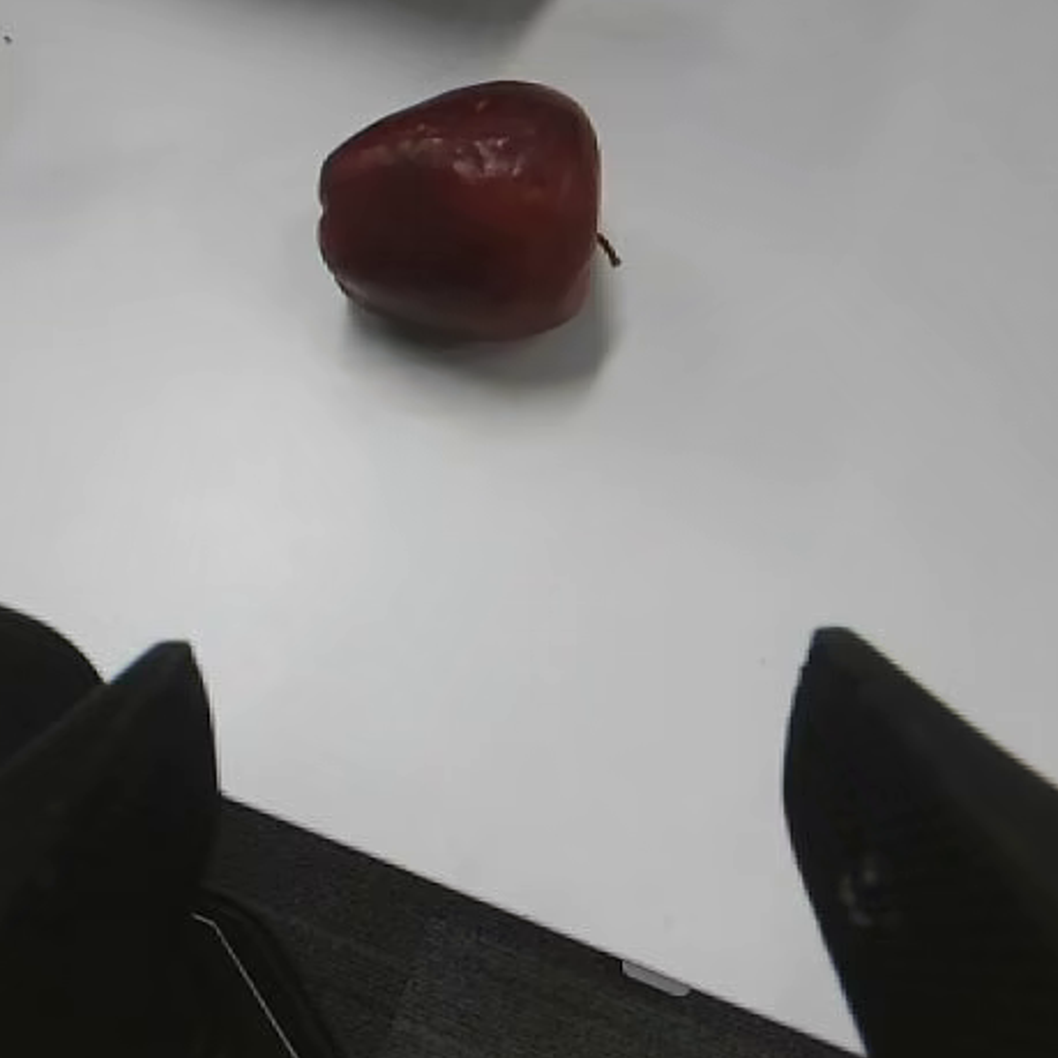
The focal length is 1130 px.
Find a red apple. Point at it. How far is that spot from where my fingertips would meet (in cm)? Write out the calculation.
Where the fingertips would meet: at (510, 732), depth ~ 12.1 cm
Red apple: at (459, 208), depth ~ 29.5 cm
Forward = object depth - fingertip depth = 29.5 - 12.1 = 17.4 cm
Right of the fingertips ~ -1.5 cm
Down from the fingertips ~ -10.0 cm
Total distance = sqrt(forward**2 + right**2 + down**2) = sqrt(17.4**2 + (-1.5)**2 + (-10.0)**2) = 20.1 cm
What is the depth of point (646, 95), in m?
0.386
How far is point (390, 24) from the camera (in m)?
0.389
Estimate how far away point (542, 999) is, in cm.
100.9
